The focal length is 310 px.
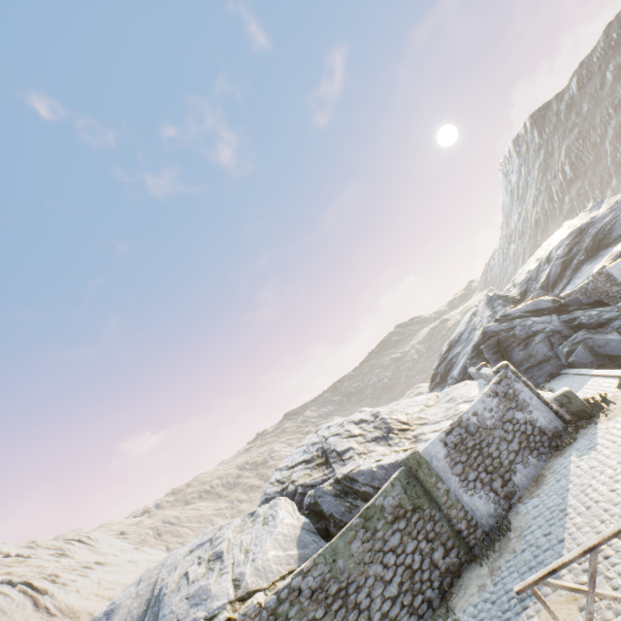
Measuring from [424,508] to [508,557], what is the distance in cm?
232

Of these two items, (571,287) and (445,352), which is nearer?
(571,287)

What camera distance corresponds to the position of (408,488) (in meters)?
10.1

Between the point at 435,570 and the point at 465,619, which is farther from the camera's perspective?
the point at 435,570

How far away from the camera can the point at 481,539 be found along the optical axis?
952 centimetres

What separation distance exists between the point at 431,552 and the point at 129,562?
48.8 meters

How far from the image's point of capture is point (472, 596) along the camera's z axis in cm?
809

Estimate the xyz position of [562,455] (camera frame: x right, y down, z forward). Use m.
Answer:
(8.74, 5.04, 10.78)

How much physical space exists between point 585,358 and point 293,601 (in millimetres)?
18577

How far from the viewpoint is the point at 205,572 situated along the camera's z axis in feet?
36.0

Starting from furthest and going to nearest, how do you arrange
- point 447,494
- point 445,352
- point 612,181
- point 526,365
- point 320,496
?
point 612,181, point 445,352, point 526,365, point 320,496, point 447,494

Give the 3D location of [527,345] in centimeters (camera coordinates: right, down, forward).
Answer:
(1415, 231, 2027)

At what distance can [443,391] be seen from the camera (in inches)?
990

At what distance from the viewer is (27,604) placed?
25.5 meters

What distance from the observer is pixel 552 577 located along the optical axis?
684 centimetres

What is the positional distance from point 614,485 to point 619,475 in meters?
0.37

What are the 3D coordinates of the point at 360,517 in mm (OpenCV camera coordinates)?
(1540, 6385, 9570)

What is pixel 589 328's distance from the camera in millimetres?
18328

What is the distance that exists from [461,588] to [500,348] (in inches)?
668

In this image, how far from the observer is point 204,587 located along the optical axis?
10.3 m

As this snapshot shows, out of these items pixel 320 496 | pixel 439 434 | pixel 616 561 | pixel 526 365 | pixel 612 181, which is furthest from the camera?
pixel 612 181

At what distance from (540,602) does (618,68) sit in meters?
126
